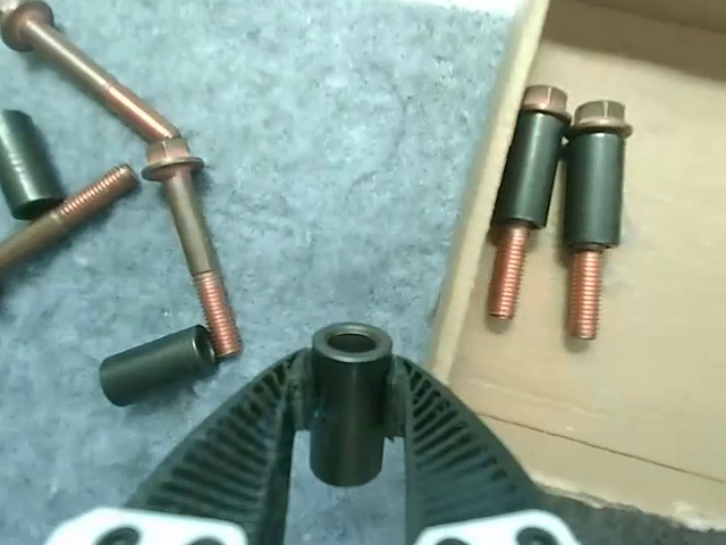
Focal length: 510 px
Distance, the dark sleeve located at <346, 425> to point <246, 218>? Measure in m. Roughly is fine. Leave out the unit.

0.10

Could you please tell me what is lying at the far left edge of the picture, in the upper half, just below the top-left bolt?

It is a dark, cylindrical sleeve.

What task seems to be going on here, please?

Fitting sleeves onto bolts

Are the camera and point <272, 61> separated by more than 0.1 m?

yes

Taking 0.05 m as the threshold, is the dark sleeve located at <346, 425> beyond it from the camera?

yes

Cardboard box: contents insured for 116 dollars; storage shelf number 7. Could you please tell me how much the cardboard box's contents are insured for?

116 dollars

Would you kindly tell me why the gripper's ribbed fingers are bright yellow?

The gripper's ribbed fingers are actually black, not yellow.

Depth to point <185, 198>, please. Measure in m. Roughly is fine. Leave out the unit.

0.18

